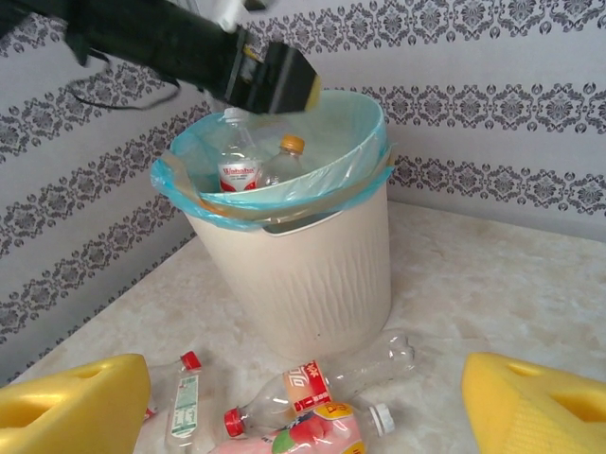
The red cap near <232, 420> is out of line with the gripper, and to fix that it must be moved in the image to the right.
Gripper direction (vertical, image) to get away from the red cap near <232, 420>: up.
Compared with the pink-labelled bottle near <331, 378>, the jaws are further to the left in the image.
